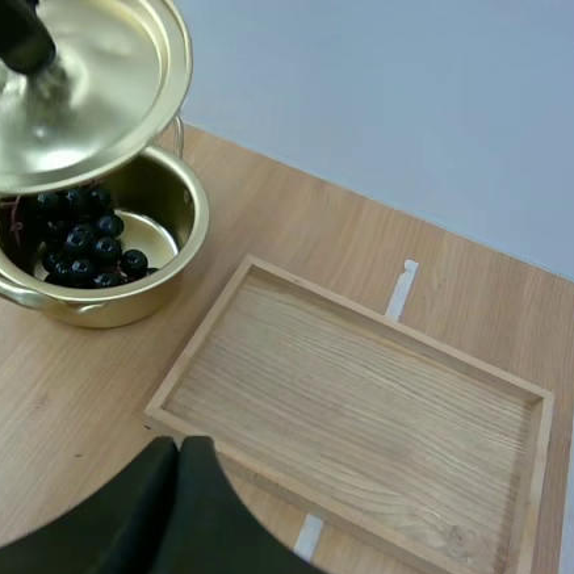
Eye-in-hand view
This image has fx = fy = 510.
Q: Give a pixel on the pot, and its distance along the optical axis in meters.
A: 99,314, 0.364 meters
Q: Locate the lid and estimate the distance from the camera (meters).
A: 112,92, 0.264 meters
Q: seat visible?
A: No.
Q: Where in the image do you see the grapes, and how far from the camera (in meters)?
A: 86,242, 0.375 meters
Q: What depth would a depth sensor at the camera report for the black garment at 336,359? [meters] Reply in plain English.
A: I can't see the black garment here.
